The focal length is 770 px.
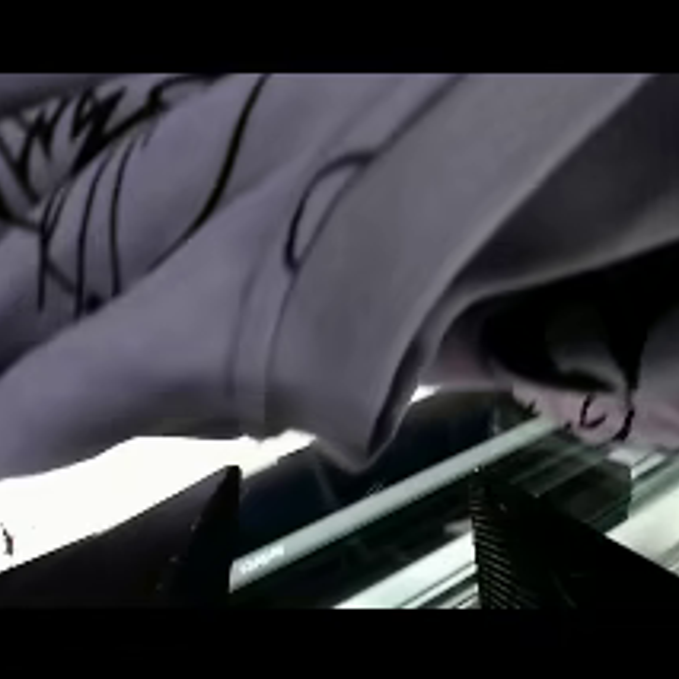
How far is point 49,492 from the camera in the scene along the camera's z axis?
26.7 cm

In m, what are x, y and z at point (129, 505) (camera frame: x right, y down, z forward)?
(-0.080, 0.063, 0.286)

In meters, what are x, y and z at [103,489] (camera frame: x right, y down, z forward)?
(-0.087, 0.055, 0.279)

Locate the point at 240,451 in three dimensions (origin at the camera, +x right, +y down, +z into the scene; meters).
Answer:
(-0.040, 0.046, 0.310)

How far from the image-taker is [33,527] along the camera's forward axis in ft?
0.877

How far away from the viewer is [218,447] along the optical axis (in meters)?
0.303

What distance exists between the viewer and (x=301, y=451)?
32.7 centimetres

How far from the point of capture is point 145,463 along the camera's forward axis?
28.6 centimetres

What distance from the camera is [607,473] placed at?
44.3 cm

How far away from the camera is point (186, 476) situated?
0.297m

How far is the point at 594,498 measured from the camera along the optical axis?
0.439m

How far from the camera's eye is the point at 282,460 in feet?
1.059
